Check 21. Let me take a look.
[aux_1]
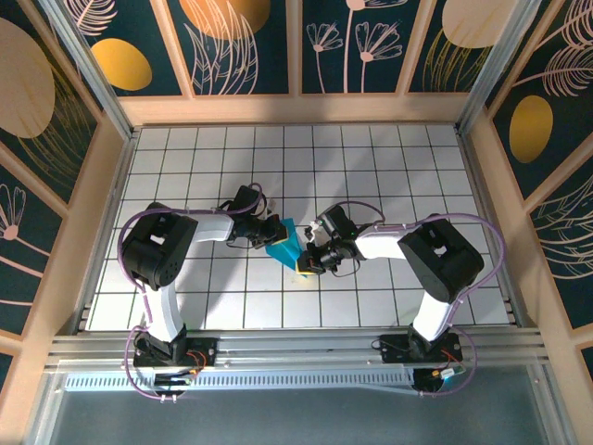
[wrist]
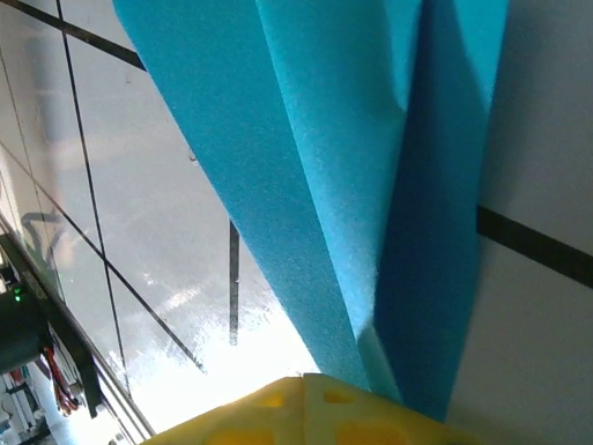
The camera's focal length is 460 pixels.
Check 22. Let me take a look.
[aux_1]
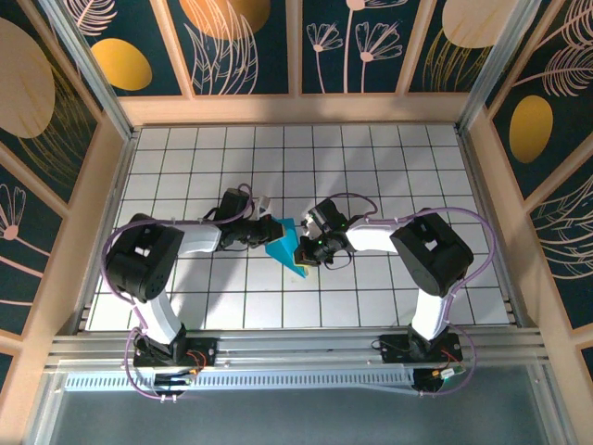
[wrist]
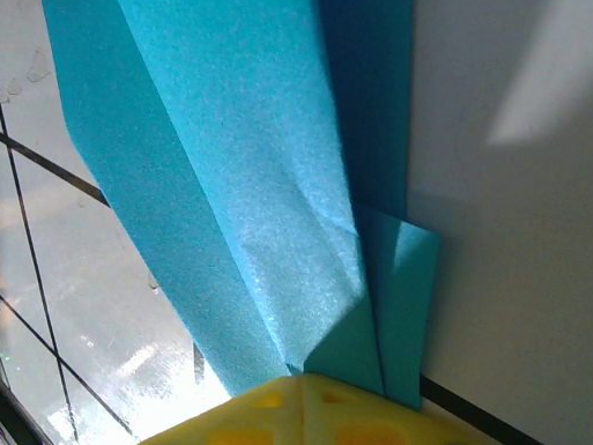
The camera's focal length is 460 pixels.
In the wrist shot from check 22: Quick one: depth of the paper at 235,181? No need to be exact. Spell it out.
Eight centimetres.

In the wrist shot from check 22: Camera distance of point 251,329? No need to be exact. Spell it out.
Ten centimetres.

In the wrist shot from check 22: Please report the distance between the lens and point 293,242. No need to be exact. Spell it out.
Eight centimetres.

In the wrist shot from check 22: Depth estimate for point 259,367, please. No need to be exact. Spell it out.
Ten centimetres.

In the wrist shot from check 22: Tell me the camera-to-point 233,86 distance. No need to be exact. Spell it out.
Seven centimetres.

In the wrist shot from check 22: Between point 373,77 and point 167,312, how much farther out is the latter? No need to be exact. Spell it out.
Six centimetres.

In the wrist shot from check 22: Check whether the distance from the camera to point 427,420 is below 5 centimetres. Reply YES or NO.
NO.

